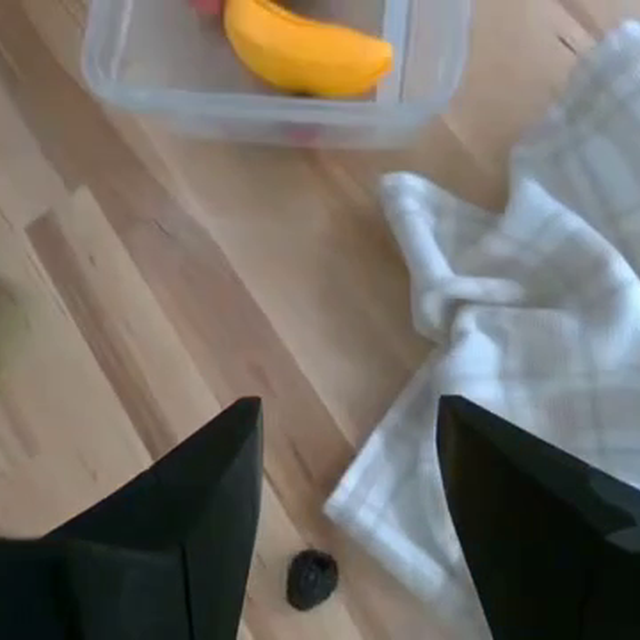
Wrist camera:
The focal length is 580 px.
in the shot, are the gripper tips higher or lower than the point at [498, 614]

higher

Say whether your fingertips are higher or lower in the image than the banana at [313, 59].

lower

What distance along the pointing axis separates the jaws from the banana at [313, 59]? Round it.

9 in

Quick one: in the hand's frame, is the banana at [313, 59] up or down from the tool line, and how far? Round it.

3 in up

